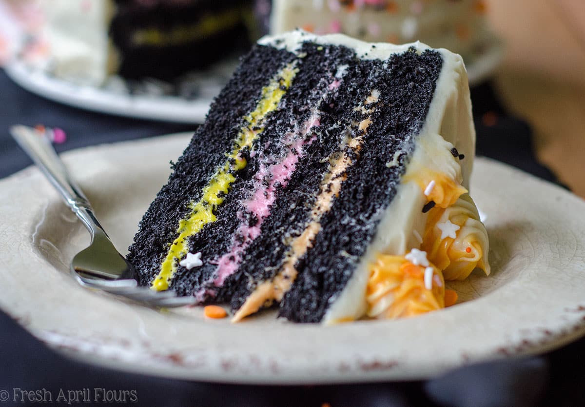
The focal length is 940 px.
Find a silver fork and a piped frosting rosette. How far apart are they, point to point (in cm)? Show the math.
Silver fork: at (101, 248), depth ≈ 33.8 cm
Piped frosting rosette: at (458, 245), depth ≈ 32.8 cm
Difference across the image ≈ 12.7 cm
Depth difference = 33.8 - 32.8 = 1.0 cm
Distance = √(difference across the image² + depth difference²) = √(12.7² + 1.0²) = 12.7 cm
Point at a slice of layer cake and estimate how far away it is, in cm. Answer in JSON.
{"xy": [321, 186], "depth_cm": 33.5}
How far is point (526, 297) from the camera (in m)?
0.297
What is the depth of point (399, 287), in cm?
30.0
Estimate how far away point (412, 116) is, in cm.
32.9
